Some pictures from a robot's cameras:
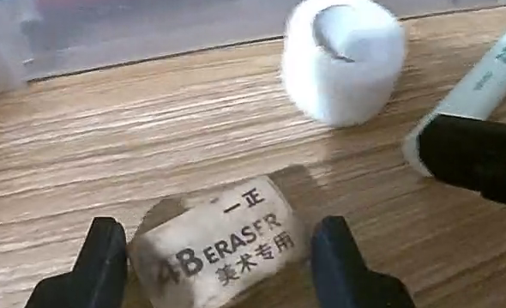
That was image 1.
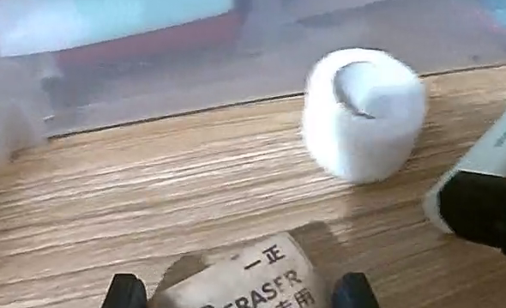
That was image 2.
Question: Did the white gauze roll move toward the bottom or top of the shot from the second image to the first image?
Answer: top

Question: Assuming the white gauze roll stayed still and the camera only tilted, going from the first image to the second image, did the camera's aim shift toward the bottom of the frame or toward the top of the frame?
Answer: toward the top of the frame

